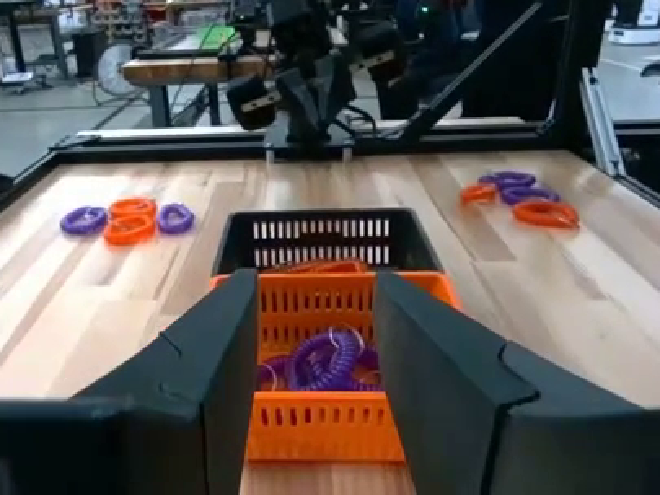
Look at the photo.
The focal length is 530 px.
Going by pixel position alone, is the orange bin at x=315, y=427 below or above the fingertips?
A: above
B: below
B

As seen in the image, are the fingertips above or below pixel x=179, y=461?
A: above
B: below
A

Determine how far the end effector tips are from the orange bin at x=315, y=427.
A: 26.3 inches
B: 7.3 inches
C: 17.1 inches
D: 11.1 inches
B

